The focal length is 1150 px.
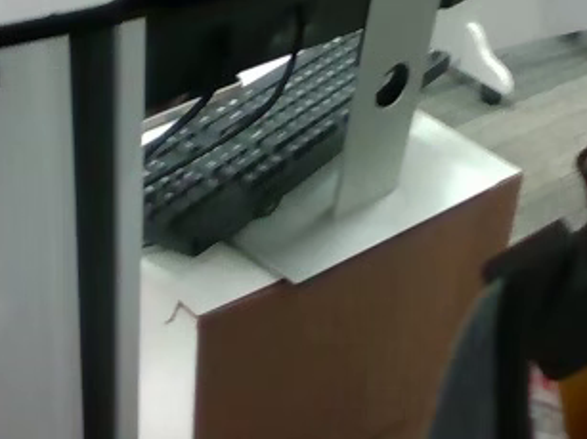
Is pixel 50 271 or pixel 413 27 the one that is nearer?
pixel 50 271

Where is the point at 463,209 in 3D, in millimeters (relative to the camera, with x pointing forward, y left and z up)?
(979, -144, 9)

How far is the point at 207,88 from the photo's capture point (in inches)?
34.64

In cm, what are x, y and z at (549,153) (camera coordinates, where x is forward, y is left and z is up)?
(204.1, -45.5, 11.7)

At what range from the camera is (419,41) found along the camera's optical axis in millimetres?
870

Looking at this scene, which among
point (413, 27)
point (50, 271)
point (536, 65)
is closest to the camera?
point (50, 271)

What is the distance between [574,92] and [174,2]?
209.4cm

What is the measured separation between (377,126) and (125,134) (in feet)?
1.57

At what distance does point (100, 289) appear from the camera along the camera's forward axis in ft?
1.57

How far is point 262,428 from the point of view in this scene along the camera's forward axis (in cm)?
95.8

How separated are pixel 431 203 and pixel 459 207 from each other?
0.03 metres

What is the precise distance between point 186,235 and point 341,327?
167mm

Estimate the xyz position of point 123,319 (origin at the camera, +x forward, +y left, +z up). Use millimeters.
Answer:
(497, 72, -42)

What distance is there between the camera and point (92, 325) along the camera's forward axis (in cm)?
48.6

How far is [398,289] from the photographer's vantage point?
97.8 cm

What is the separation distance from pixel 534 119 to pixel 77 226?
5.823ft

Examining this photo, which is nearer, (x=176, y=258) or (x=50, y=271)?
(x=50, y=271)

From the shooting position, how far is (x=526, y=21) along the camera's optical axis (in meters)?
2.25

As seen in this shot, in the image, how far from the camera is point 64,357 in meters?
0.48

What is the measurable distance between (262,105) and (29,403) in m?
0.48

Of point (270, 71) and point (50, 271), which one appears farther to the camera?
point (270, 71)

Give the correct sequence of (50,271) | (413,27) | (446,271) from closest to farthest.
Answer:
1. (50,271)
2. (413,27)
3. (446,271)

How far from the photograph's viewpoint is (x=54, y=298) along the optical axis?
18.01 inches
